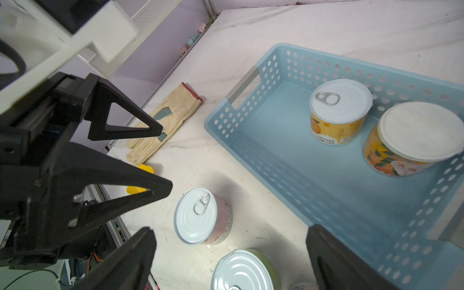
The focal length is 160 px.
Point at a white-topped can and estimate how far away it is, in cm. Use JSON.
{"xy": [203, 212], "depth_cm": 24.3}
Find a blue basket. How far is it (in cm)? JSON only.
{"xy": [379, 212], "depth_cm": 21.2}
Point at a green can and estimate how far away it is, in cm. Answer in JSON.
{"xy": [245, 270], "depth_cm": 19.1}
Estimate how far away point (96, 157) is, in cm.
10.1
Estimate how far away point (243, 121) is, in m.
0.343
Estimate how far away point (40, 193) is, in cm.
8.7
